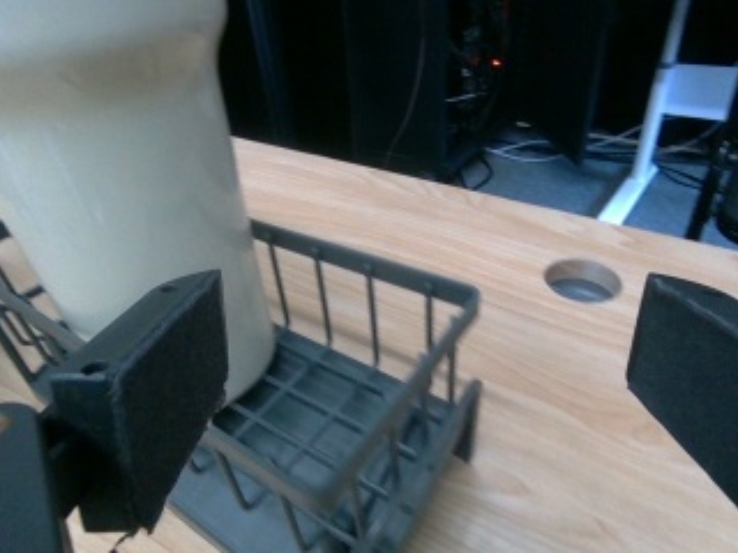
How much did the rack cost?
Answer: Can't tell from the photo
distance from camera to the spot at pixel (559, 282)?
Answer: 0.35 m
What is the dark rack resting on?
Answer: The wooden tabletop
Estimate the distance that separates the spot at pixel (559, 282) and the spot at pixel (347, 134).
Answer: 1.38 m
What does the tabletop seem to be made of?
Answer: It seems to be made of light wood or a wood-look laminate.
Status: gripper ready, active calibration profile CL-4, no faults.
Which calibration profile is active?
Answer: The active calibration profile is CL-4.
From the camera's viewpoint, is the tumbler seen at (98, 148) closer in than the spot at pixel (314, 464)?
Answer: yes
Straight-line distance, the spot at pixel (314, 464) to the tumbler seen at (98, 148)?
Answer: 0.14 m
